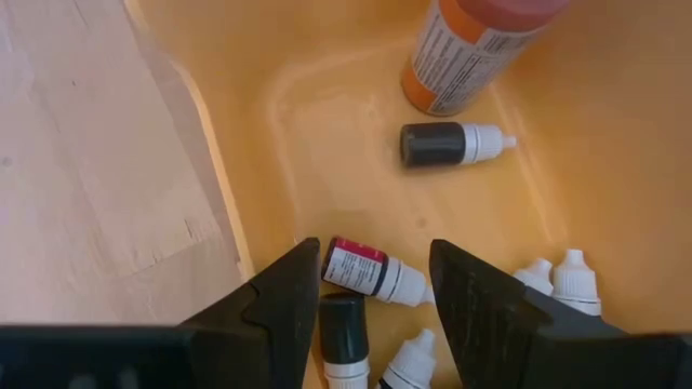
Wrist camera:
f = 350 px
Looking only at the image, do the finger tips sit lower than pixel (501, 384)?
nope
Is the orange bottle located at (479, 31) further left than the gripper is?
nope
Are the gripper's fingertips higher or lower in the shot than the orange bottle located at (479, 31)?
lower
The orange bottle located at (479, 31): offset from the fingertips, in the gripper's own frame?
right by 2.8 cm, up by 6.4 cm and forward by 1.5 cm
